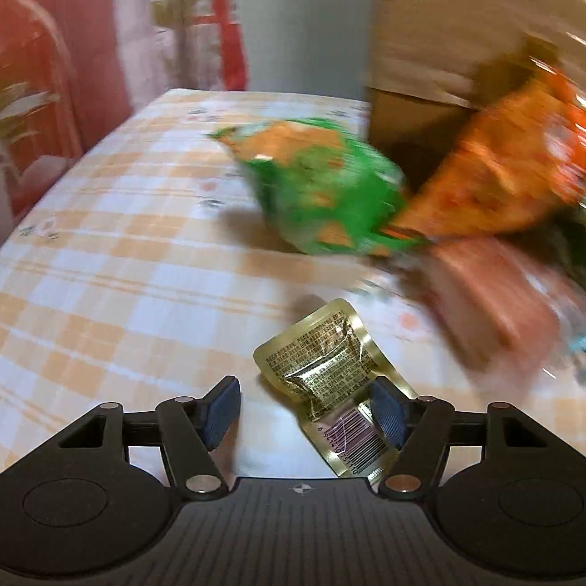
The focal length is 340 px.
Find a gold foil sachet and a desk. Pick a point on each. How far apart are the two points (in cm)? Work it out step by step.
Gold foil sachet: pixel (329, 382), depth ≈ 15.6 cm
Desk: pixel (97, 268), depth ≈ 21.4 cm
Gap in the image plane ≈ 17.4 cm
Depth gap = 21.4 − 15.6 = 5.8 cm
Straight-line distance = √(gap in the image plane² + depth gap²) = √(17.4² + 5.8²) = 18.3 cm
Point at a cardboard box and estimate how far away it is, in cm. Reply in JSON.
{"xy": [406, 132], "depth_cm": 21.6}
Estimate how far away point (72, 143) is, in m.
0.346
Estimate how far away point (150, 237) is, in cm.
23.3
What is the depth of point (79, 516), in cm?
4.2
